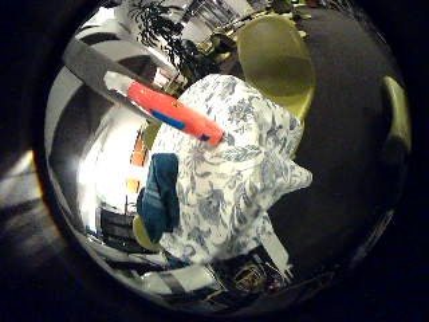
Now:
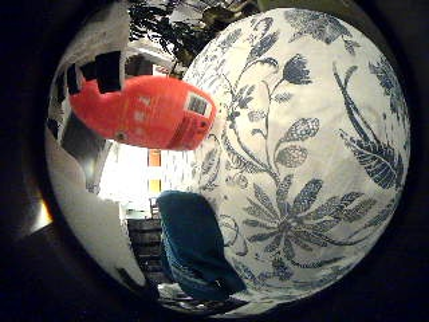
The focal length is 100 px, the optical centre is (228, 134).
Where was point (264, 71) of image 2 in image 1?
[205, 109]
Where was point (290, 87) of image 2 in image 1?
[207, 116]
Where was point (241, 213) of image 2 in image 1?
[187, 155]
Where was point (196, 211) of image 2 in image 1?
[171, 157]
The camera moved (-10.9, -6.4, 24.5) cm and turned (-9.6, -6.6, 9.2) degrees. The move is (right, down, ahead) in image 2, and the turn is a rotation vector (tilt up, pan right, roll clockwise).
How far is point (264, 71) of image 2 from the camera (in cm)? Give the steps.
In image 1: (205, 109)
Lens distortion: too large to triangulate
Estimated depth ≈ 10.8 cm
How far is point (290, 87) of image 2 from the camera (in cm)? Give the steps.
In image 1: (207, 116)
Lens distortion: too large to triangulate
Estimated depth ≈ 8.4 cm
